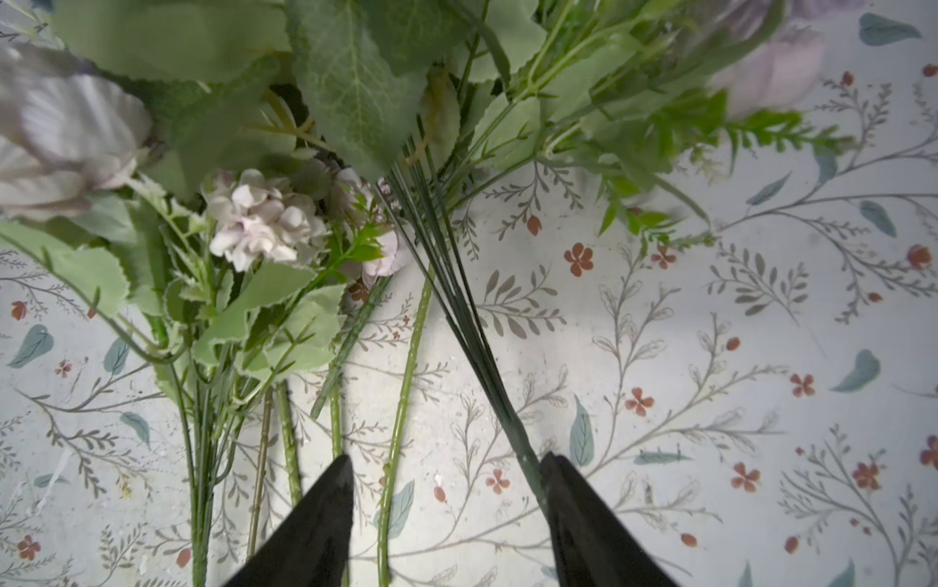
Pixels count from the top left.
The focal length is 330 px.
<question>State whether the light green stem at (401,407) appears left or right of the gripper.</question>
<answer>Left.</answer>
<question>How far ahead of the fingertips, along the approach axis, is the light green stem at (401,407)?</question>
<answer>Approx. 7.1 cm.</answer>
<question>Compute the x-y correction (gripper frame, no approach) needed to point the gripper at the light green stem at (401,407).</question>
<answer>2.5 cm left, 4.9 cm down.</answer>
